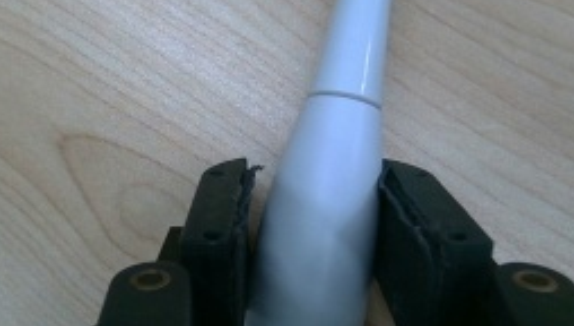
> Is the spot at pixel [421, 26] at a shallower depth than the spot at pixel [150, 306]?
nope
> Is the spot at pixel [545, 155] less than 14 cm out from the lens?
yep
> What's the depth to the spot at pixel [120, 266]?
11.2 cm
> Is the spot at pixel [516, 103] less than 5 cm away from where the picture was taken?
nope
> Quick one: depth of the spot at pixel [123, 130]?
11.6 cm
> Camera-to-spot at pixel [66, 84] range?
11.8 cm
